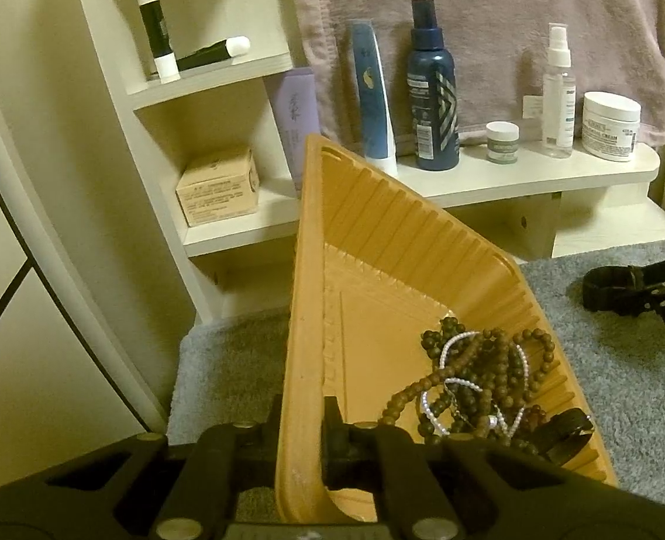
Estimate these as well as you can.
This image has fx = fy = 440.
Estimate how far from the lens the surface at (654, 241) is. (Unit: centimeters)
41.2 centimeters
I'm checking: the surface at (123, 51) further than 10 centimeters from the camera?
yes
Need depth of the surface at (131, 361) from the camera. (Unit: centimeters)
52.3 centimeters
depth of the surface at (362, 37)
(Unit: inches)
12.0 inches
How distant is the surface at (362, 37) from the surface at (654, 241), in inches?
15.6 inches
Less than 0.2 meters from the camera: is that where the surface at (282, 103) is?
no
